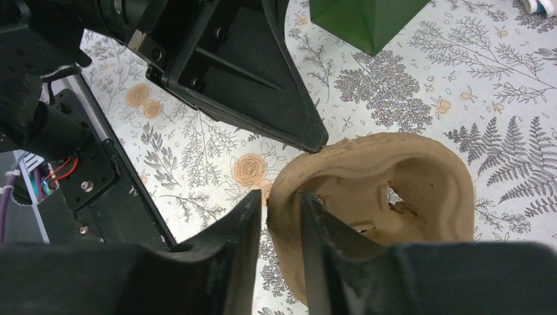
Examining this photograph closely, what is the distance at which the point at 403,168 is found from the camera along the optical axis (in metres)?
0.170

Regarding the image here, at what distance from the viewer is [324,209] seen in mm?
114

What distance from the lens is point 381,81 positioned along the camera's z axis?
33.6 centimetres

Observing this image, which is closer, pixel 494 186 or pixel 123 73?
pixel 494 186

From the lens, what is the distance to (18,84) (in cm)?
28.7

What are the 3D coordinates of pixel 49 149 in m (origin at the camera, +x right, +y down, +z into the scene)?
(-0.288, -0.014, 0.349)

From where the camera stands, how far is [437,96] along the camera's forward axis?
31.5cm

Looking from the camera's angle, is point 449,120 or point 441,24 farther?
point 441,24

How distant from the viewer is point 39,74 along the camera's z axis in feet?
0.693

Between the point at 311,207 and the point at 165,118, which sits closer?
the point at 311,207

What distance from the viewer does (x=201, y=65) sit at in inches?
5.61

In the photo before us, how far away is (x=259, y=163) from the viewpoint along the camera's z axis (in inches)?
12.99

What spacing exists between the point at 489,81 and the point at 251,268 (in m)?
0.338

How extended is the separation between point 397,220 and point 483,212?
0.451 feet

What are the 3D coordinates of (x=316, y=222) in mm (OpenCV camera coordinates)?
(12, 21, 98)

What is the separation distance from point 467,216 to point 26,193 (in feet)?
1.666

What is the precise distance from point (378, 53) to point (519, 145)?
18.0 cm
